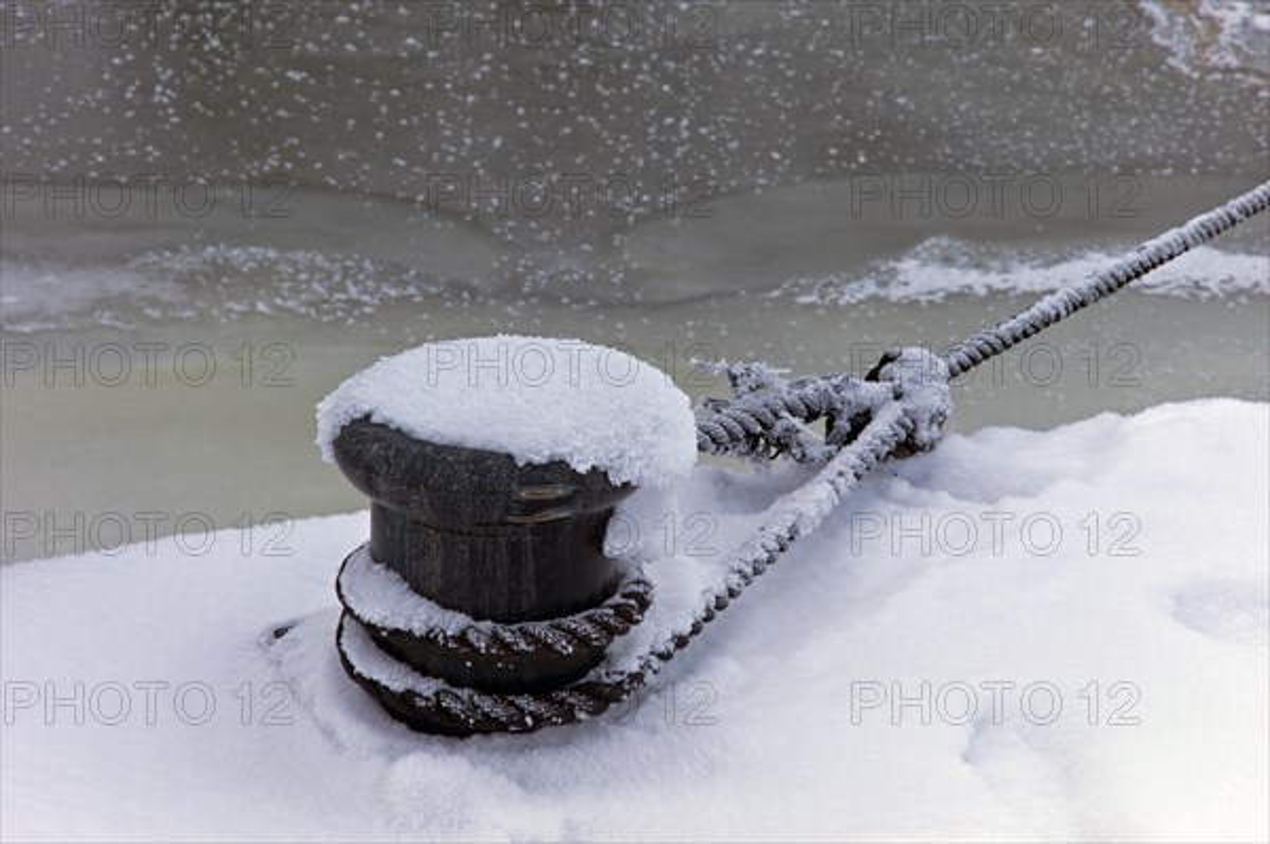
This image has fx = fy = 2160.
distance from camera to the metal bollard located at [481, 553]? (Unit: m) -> 2.41 m
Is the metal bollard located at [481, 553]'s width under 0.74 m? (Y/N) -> Y
